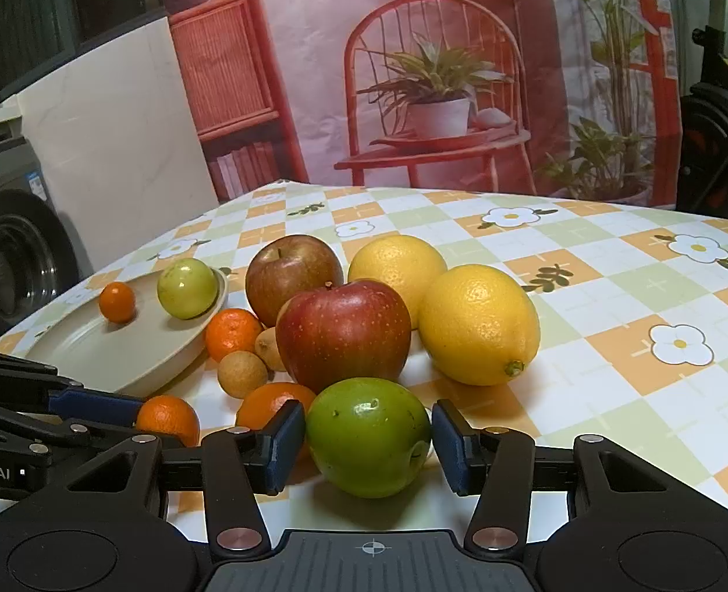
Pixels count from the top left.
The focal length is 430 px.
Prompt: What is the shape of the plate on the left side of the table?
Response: Round and shallow

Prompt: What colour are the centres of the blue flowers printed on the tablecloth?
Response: The printed flowers are white rather than blue, and their centres are yellow.

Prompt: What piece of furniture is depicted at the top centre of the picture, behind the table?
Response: It is a red chair with a spindle back.

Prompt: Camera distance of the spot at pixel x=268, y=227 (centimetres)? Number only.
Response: 50.1

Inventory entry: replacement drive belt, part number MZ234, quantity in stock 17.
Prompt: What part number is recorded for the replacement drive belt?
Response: MZ234

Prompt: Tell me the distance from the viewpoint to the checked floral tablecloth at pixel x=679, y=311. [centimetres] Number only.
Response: 21.4

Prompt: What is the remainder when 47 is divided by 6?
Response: The remainder is 5.

